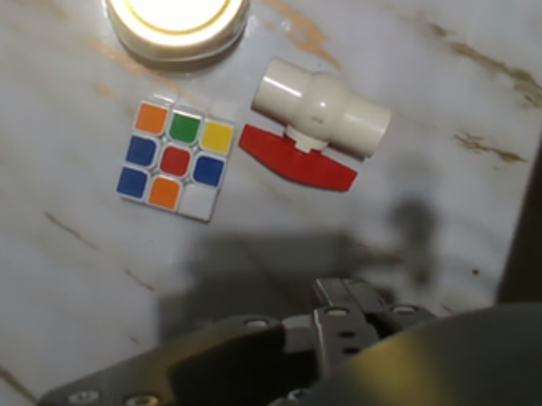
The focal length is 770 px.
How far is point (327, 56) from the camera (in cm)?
46.9
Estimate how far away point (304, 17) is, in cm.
46.8
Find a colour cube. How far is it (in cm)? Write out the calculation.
Pixel: (184, 141)
Edge pixels: (161, 207), (191, 109)
Size in pixels = √((191 - 161)² + (207 - 109)²) = 102 px
Physical size ≈ 5.6 cm
Distance from the camera = focal length × physical size / size in pixels = 770 × 5.6 / 102 = 42.3 cm
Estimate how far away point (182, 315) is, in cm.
47.4
